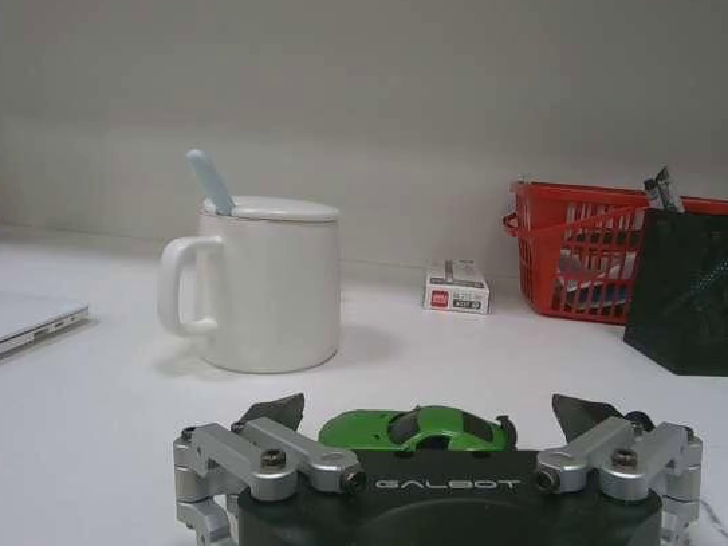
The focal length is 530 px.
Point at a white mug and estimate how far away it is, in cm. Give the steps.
Location: (266, 286)
Edges: (158, 284), (338, 284)
Apparent size = 338 − 158 = 180 px
Physical size ≈ 10.3 cm
Depth = focal length × physical size ÷ apparent size = 530 × 10.3 ÷ 180 = 30.3 cm
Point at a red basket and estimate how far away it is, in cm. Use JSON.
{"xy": [585, 260], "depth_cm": 45.1}
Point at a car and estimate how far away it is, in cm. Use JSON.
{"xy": [418, 429], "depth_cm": 20.7}
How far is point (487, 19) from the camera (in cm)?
58.1
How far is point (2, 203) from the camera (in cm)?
71.3
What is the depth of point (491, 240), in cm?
63.3
